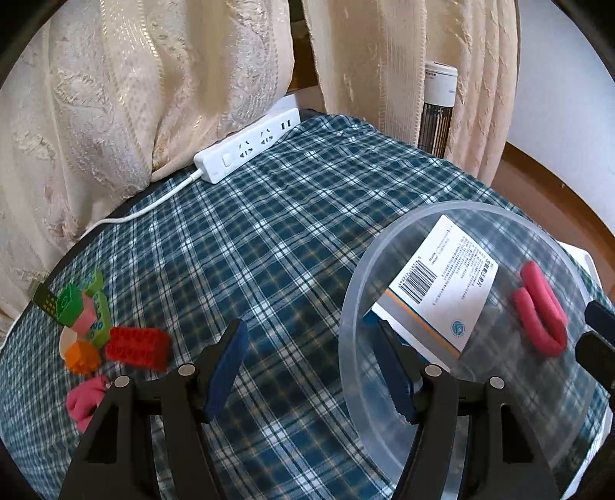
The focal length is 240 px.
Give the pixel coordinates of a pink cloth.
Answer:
(87, 400)

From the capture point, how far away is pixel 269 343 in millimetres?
153

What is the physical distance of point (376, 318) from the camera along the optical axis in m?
0.121

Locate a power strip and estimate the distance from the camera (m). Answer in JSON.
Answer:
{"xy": [246, 150], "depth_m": 0.302}

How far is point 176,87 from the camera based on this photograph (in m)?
0.250

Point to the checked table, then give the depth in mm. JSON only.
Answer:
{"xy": [269, 231], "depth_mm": 216}

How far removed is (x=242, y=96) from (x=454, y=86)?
464mm

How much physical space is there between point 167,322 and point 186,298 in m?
0.028

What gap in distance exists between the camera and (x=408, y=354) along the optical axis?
0.084 m

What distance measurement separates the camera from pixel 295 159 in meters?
0.290

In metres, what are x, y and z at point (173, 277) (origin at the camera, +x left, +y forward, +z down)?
(0.130, 0.202, 0.016)

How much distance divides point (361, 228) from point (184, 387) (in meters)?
0.179

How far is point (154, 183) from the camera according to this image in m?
0.317

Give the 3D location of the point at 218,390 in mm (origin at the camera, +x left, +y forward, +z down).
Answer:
(33, 73, 48)

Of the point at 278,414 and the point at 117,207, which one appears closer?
the point at 278,414

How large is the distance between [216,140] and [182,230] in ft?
0.427

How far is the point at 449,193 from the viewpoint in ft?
0.719

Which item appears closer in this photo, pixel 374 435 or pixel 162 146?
pixel 374 435

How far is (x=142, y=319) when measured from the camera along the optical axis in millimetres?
178

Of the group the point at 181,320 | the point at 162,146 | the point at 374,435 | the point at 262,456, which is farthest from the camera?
the point at 162,146
